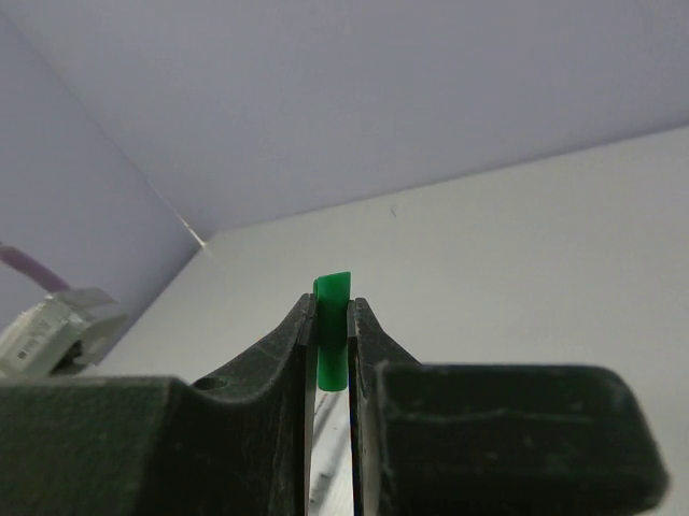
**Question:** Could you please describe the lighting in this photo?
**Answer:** Dim and somewhat grey

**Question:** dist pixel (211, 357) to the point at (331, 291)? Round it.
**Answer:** 0.50 m.

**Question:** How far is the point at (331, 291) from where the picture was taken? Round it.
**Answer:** 0.14 m.

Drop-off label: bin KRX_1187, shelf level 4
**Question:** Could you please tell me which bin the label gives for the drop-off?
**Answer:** Bin KRX_1187

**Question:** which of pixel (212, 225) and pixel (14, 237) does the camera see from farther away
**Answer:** Pixel (212, 225).

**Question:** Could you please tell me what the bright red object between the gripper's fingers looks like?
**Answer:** The object between the fingers is actually green, not red, and looks like a small upright piece with a slanted top.

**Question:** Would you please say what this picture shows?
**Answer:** A dark two-fingered gripper has a small green object between its fingertips, above a pale surface with plain greyish walls behind and a whitish device with a cable attached at the left.

